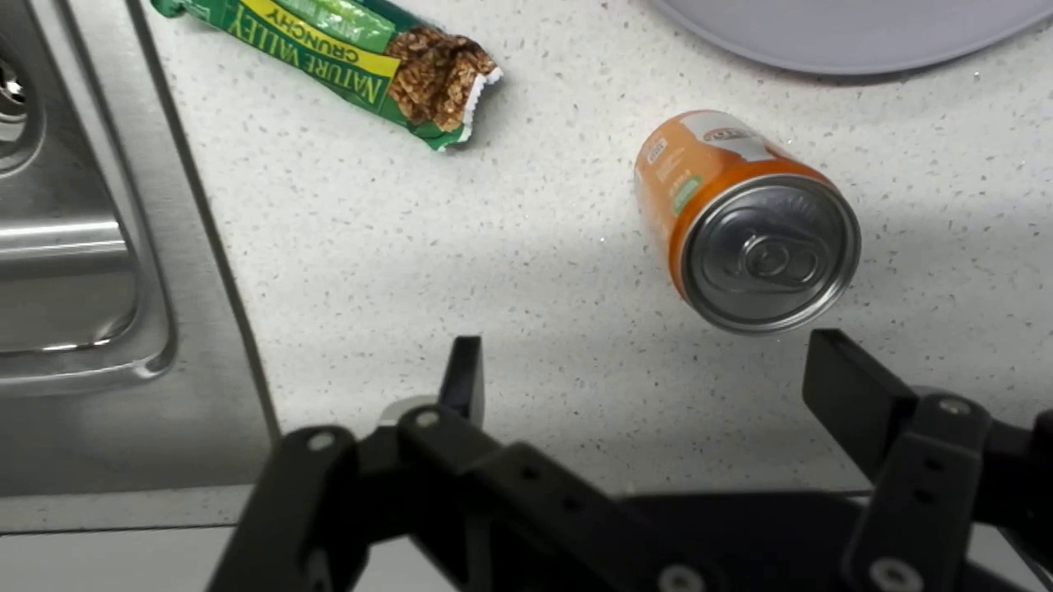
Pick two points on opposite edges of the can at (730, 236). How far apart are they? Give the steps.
Real size ≈ 5.4 cm
Edges: (688, 303), (786, 152)
Size in pixels = sqrt((786 - 688)^2 + (303 - 152)^2) = 180 px
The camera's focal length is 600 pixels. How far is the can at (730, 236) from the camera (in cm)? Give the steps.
Depth = focal length * real size / size in pixels = 600 * 5.4 / 180 = 18.0 cm
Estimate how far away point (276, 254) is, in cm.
30.0
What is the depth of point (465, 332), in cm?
31.4
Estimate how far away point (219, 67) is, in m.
0.26
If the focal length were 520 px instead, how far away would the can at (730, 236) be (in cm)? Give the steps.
Depth = focal length * real size / size in pixels = 520 * 5.4 / 180 = 15.6 cm
